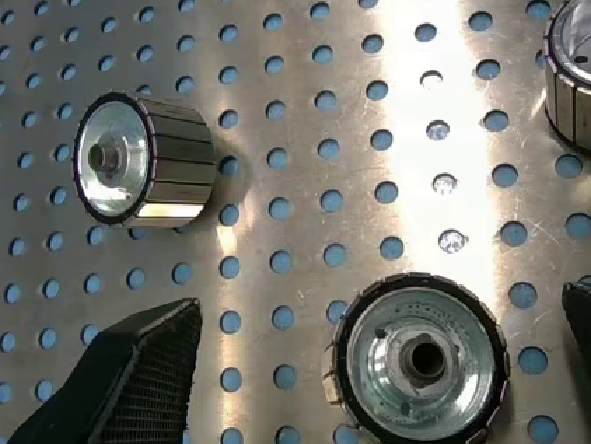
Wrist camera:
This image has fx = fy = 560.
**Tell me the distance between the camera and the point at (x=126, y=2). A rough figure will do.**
20 cm

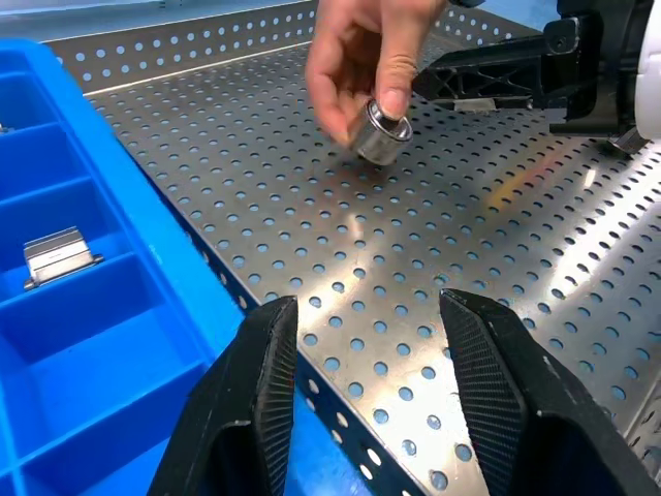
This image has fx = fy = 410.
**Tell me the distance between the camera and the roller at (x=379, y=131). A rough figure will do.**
25 cm

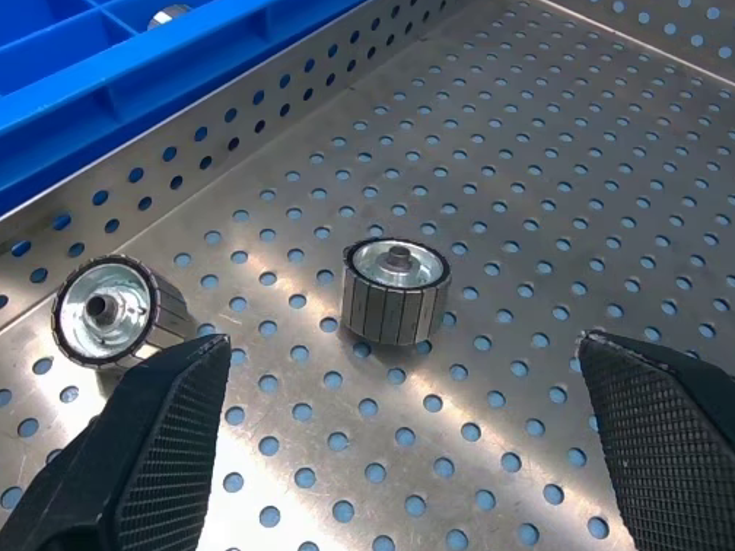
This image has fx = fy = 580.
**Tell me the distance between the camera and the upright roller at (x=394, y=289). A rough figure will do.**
19 cm

